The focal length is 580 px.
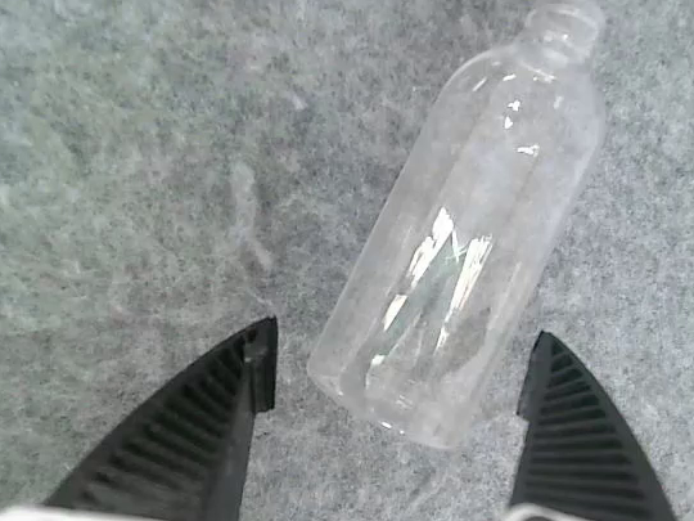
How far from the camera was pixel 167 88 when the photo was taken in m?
0.14

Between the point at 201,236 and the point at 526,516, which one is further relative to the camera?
the point at 201,236

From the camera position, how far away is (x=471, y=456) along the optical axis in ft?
0.61

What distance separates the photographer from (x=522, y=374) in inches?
7.43

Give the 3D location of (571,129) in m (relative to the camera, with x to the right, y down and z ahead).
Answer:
(0.069, -0.041, 0.180)

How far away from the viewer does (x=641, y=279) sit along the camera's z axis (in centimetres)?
19.9

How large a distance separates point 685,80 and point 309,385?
0.16m

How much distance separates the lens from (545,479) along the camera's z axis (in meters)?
0.09

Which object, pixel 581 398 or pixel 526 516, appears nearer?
pixel 526 516

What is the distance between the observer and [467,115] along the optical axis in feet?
0.55

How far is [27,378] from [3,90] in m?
0.07

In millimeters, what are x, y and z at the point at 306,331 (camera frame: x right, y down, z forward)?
(-11, 20, 162)

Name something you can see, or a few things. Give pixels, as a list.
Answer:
- uncapped clear bottle (469, 221)

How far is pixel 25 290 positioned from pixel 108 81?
0.05 metres

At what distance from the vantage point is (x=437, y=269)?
0.17m

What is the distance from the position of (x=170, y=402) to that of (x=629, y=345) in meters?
0.16

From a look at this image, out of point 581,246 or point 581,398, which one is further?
point 581,246

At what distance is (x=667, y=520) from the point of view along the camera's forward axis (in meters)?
0.08
